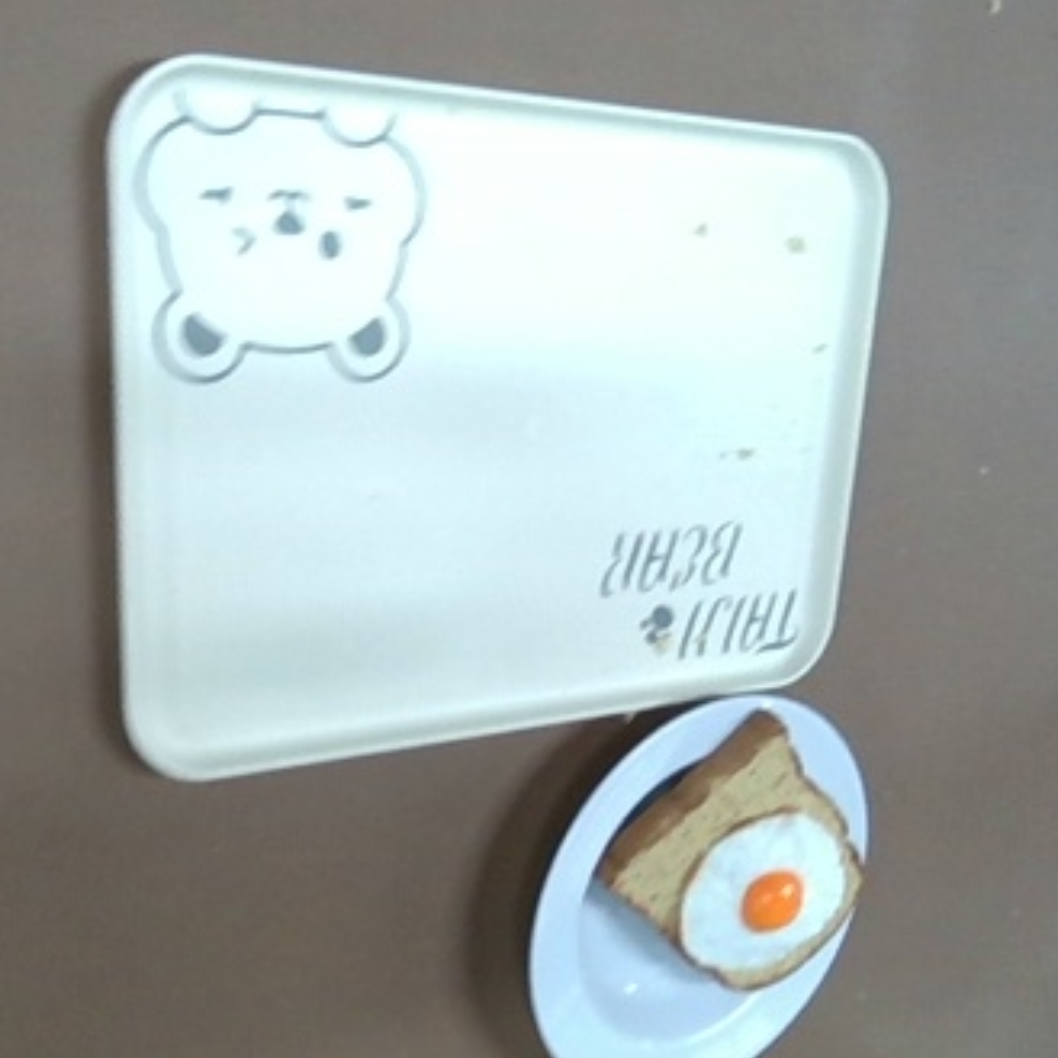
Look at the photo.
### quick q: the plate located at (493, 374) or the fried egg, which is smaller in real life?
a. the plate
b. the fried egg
b. the fried egg

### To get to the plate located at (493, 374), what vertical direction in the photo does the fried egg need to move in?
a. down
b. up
b. up

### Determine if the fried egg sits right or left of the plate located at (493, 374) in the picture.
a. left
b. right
b. right

